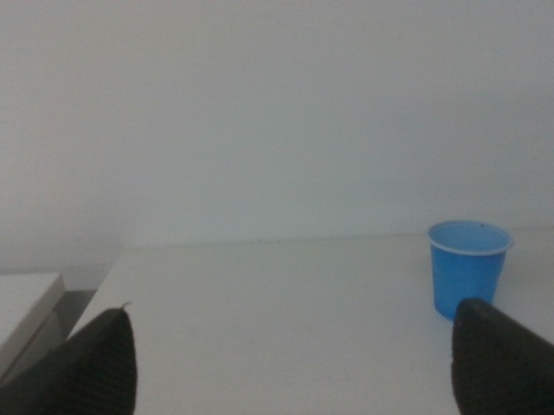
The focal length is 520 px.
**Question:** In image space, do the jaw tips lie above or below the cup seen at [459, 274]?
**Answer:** Below.

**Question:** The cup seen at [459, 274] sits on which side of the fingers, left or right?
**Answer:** Right.

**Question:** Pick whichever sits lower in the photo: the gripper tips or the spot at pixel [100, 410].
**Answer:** The spot at pixel [100, 410].

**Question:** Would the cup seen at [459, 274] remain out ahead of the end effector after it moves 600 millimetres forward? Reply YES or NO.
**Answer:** NO.

